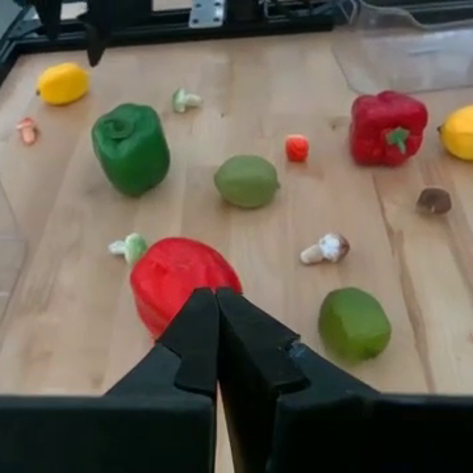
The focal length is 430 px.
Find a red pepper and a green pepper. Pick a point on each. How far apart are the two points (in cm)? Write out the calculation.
Red pepper: at (388, 113), depth ~ 40.0 cm
Green pepper: at (128, 137), depth ~ 40.4 cm
Offset in the image plane ~ 24.7 cm
Depth offset = 40.4 - 40.0 = 0.4 cm
Straight-line distance = sqrt(offset in the image plane**2 + depth offset**2) = sqrt(24.7**2 + 0.4**2) = 24.7 cm
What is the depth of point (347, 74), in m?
0.542
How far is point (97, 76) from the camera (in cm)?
62.3
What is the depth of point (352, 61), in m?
0.559
